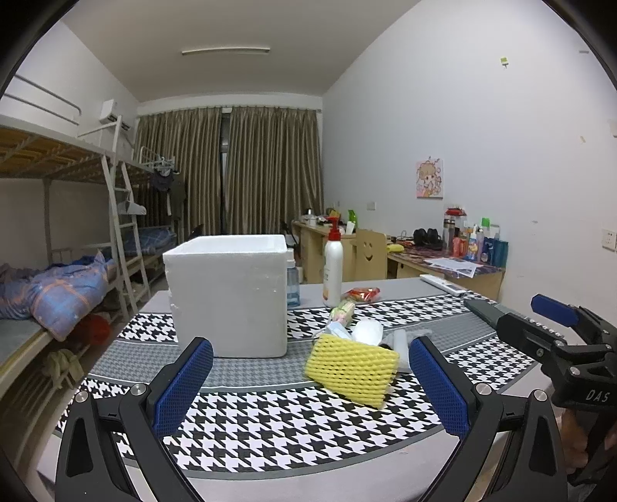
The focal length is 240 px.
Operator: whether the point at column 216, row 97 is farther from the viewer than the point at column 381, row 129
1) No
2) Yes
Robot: 2
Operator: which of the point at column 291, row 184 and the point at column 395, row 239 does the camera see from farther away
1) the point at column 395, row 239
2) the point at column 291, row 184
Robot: 2
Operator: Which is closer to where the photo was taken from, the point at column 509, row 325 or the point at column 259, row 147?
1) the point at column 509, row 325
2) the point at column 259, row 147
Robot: 1
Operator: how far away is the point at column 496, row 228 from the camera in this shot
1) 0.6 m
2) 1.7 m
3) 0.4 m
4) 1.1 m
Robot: 4
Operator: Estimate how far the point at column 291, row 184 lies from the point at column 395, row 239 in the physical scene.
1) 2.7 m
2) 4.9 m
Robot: 1
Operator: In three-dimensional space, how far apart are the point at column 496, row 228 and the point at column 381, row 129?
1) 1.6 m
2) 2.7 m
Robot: 1
